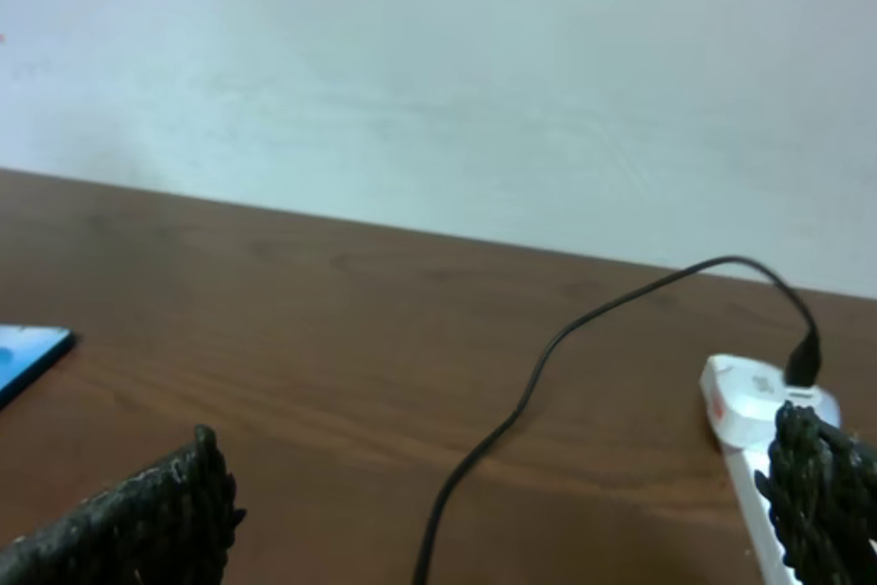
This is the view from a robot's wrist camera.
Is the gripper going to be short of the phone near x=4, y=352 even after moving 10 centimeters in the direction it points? yes
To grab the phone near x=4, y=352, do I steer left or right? left
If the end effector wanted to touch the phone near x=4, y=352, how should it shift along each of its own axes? 33.9 centimeters to the left, 13.2 centimeters down, 24.8 centimeters forward
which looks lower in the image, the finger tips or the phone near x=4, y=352 the finger tips
